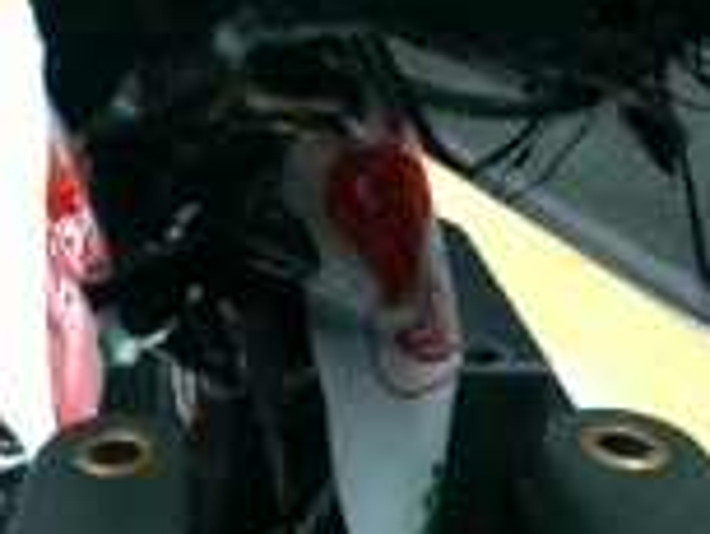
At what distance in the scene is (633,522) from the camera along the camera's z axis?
69mm

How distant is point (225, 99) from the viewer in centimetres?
5.5

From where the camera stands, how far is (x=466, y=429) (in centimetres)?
8.2

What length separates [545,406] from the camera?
84mm

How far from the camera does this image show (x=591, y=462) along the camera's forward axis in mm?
75

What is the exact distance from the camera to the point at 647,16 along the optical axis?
5.682 feet

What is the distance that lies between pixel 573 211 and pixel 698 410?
1205 millimetres

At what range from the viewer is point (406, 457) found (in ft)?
0.243

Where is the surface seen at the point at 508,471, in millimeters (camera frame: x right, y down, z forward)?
(12, 16, 81)

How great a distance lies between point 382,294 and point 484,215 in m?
0.404

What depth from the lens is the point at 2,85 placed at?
20.06 inches

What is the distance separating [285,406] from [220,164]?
18 mm

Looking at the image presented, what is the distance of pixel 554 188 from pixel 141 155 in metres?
1.588

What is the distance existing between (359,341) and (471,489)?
22 millimetres

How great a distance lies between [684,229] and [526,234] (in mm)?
1151

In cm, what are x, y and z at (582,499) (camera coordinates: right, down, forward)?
(1.5, 1.6, 7.1)

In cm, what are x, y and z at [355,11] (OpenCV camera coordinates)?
(0.0, -1.5, 5.7)

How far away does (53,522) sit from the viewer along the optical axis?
64 millimetres
